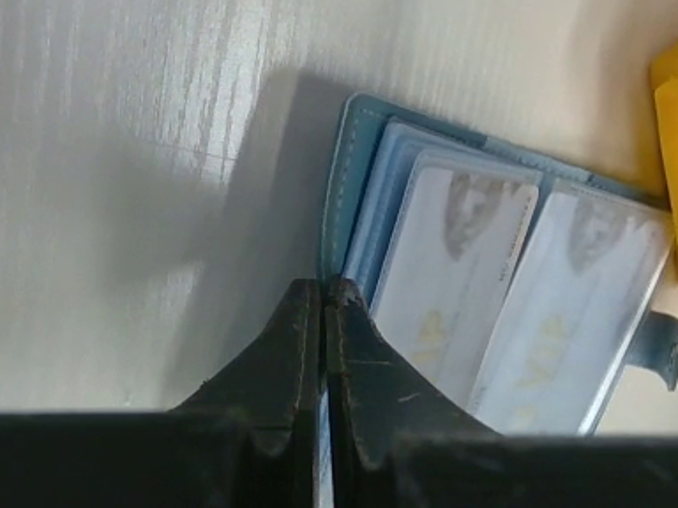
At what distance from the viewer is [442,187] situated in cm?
16.0

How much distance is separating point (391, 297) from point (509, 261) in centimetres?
4.0

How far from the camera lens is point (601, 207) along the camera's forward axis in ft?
0.656

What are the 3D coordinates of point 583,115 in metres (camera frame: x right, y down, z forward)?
(0.072, -0.041, 0.203)

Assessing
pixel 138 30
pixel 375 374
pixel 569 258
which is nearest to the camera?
pixel 375 374

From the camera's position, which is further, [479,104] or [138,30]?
[479,104]

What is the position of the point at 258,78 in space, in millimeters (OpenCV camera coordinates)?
(-17, -38, 146)

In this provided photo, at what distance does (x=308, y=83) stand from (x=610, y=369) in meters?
0.148

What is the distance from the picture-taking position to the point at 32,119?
0.126 meters

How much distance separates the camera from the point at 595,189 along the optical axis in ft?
0.659

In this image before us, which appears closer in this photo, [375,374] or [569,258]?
[375,374]

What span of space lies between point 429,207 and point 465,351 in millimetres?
50

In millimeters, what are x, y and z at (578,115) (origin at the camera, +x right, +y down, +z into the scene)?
(70, -41, 202)

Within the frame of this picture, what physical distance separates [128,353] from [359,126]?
73mm

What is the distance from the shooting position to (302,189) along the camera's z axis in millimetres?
162

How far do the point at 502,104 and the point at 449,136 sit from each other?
0.022 metres

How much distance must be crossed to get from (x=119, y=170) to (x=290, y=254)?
47 mm

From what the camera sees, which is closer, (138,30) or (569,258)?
(138,30)

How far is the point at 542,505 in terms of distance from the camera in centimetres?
3.2

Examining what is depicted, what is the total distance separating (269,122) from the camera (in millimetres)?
151

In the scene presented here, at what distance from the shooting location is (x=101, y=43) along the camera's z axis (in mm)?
127

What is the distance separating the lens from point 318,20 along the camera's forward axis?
148 mm

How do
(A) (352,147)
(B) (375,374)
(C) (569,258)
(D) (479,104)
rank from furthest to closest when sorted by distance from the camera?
(C) (569,258)
(D) (479,104)
(A) (352,147)
(B) (375,374)
